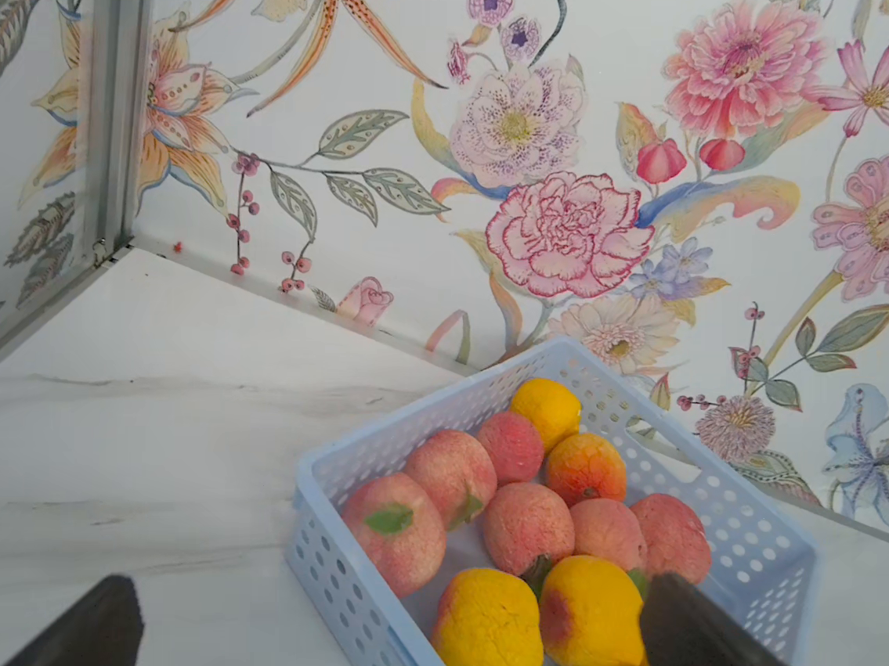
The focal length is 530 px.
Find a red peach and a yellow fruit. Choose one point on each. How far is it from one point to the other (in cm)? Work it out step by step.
Red peach: at (392, 517), depth: about 30.8 cm
Yellow fruit: at (486, 635), depth: about 28.1 cm
Difference in the image plane: about 7.0 cm
Depth difference = 30.8 - 28.1 = 2.7 cm
Straight-line distance = sqrt(difference in the image plane^2 + depth difference^2) = sqrt(7.0^2 + 2.7^2) = 7.5 cm
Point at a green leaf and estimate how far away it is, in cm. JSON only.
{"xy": [1, 21], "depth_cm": 35.6}
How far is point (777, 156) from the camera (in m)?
0.478
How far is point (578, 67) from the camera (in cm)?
45.7
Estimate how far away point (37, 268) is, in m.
0.485
